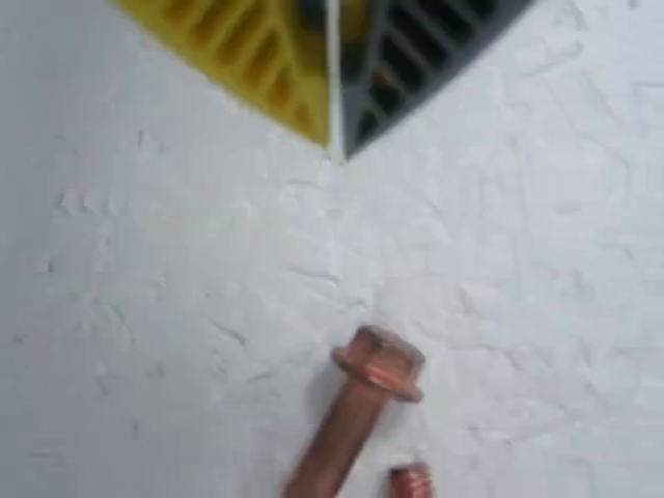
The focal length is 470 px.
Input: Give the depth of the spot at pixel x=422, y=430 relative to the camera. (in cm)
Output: 22.7
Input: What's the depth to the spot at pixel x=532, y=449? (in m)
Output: 0.224
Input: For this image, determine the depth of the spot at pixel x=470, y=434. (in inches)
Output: 8.9
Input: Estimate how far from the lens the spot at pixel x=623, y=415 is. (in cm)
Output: 22.1
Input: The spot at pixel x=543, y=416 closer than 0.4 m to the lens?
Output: Yes
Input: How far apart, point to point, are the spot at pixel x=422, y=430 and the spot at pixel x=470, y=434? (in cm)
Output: 2.3
